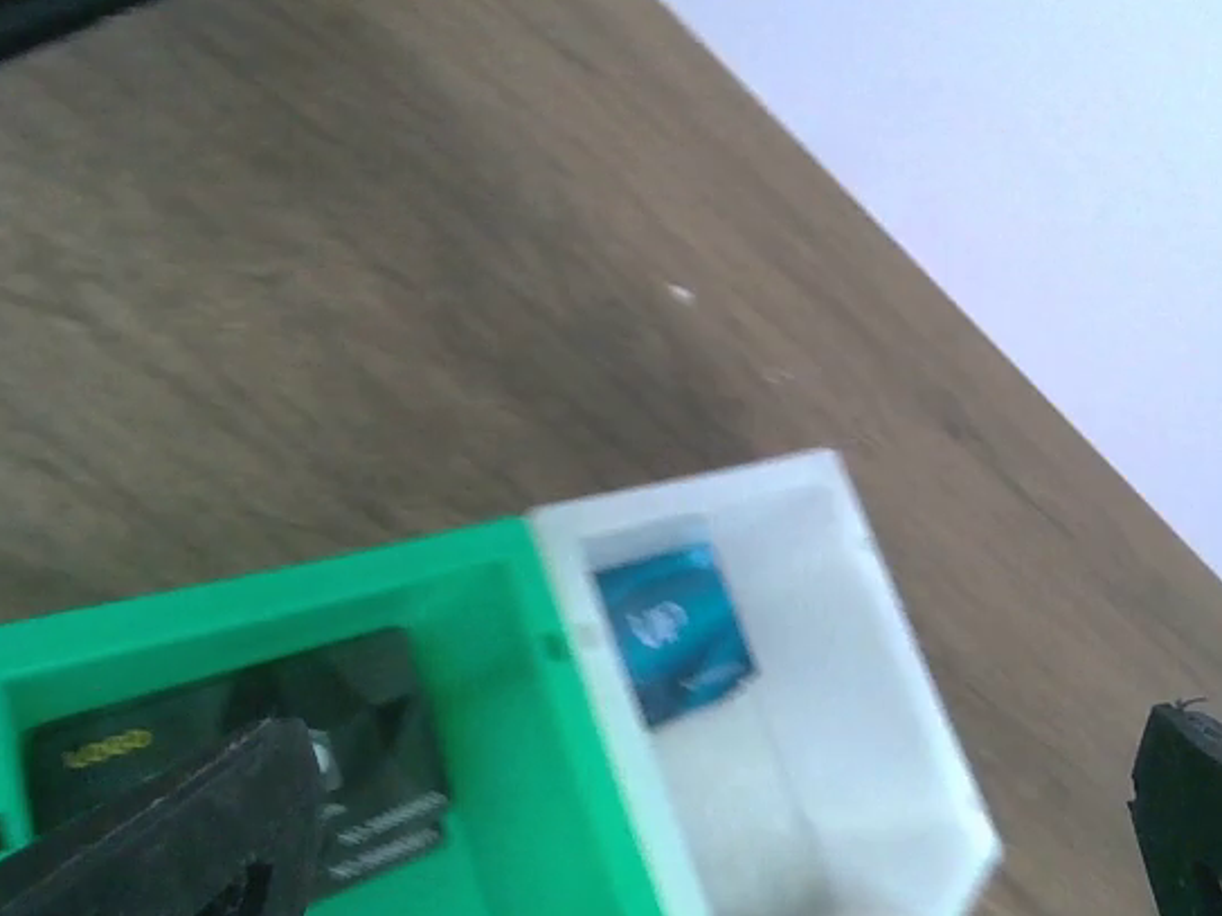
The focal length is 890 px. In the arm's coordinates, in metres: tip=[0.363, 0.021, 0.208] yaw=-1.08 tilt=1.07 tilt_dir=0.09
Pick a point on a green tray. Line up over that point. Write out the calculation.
Green tray: pixel (536, 890)
Spot straight below the gripper: (306, 867)
Error right in the picture ≈ 0.050 m
Error up in the picture ≈ -0.005 m
Picture right, in the arm's axes = (cos(yaw), sin(yaw)) = (cos(-1.08), sin(-1.08)) = (0.471, -0.882)
Picture up, in the arm's axes = (-sin(yaw), cos(yaw)) = (0.882, 0.471)
Move = error right × picture right + error up × picture up = 0.050 × (0.471, -0.882) + (-0.005) × (0.882, 0.471) = (0.019, -0.046) m
Target = tip + move = (0.363, 0.021) + (0.019, -0.046) = (0.382, -0.025) m
Length of the move = √(0.019² + (-0.046)²) = 0.050 m
Lined up already (within 0.02 m)? 0.050 ≥ 0.02, so no
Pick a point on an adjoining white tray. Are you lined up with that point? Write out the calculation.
Adjoining white tray: pixel (820, 842)
Spot straight below the gripper: (306, 867)
Error right in the picture ≈ 0.175 m
Error up in the picture ≈ 0.014 m
Picture right, in the arm's axes = (cos(yaw), sin(yaw)) = (cos(-1.08), sin(-1.08)) = (0.471, -0.882)
Picture up, in the arm's axes = (-sin(yaw), cos(yaw)) = (0.882, 0.471)
Move = error right × picture right + error up × picture up = 0.175 × (0.471, -0.882) + 0.014 × (0.882, 0.471) = (0.095, -0.148) m
Target = tip + move = (0.363, 0.021) + (0.095, -0.148) = (0.458, -0.127) m
Length of the move = √(0.095² + (-0.148)²) = 0.176 m
Lined up (within 0.02 m)? 0.176 ≥ 0.02, so no
